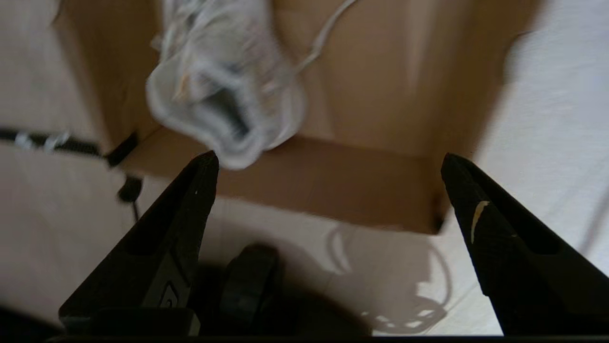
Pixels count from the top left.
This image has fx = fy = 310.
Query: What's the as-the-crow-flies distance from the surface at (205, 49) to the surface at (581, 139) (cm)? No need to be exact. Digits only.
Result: 36
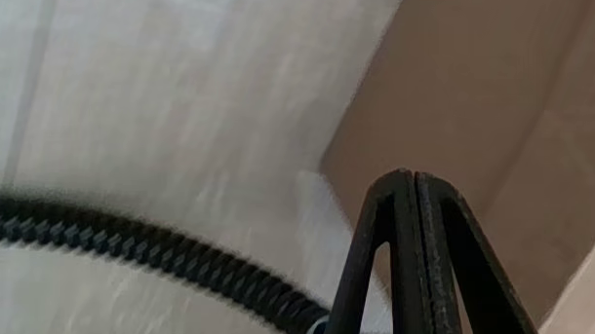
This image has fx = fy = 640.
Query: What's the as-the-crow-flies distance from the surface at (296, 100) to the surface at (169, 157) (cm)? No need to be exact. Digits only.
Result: 7
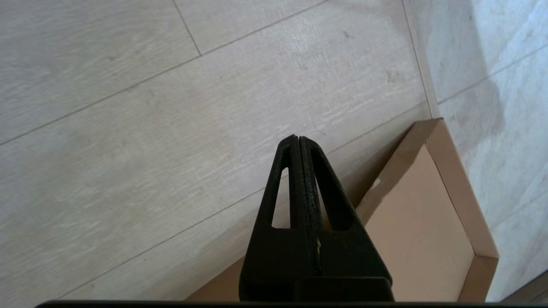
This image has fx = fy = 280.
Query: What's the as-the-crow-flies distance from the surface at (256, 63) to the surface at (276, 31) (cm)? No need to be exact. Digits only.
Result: 5
